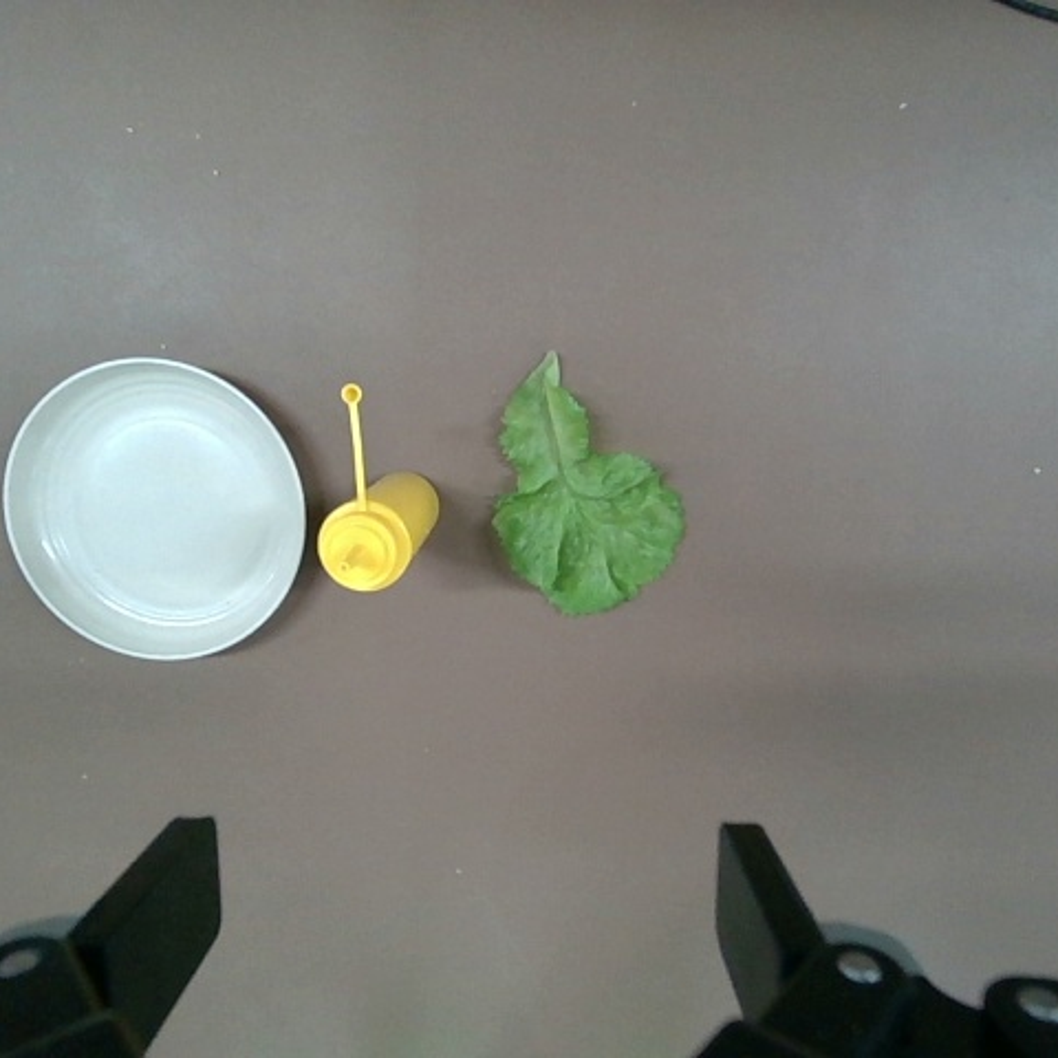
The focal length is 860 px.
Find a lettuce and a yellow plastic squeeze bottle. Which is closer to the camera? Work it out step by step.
Lettuce: pixel (587, 527), depth ≈ 56.2 cm
Yellow plastic squeeze bottle: pixel (373, 534), depth ≈ 42.1 cm
Depths: 42.1 < 56.2
Closer to the camera: yellow plastic squeeze bottle
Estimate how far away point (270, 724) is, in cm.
60.5
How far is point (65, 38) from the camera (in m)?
0.525
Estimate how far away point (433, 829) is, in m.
0.618
